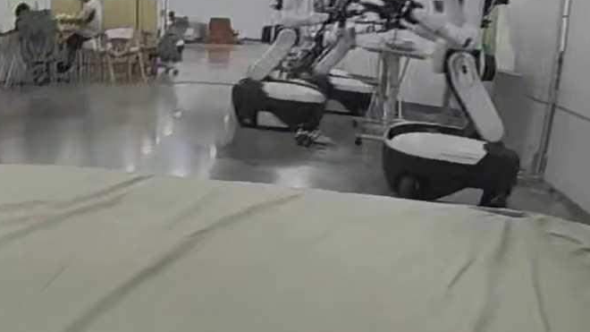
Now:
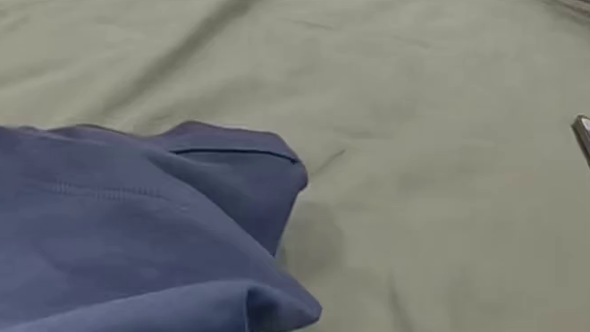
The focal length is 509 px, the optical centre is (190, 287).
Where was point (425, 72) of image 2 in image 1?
out of view
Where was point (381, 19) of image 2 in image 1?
out of view
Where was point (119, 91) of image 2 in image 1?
out of view
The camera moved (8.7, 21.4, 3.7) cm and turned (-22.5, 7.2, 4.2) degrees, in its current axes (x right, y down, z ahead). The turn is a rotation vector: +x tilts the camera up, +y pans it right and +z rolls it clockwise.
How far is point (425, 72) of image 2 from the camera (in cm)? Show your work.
Same point in image 1: out of view, so can't triangulate
Depth by eye ≈ 30.6 cm
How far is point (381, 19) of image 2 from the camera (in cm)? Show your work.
Same point in image 1: out of view, so can't triangulate
Depth by eye ≈ 36.7 cm
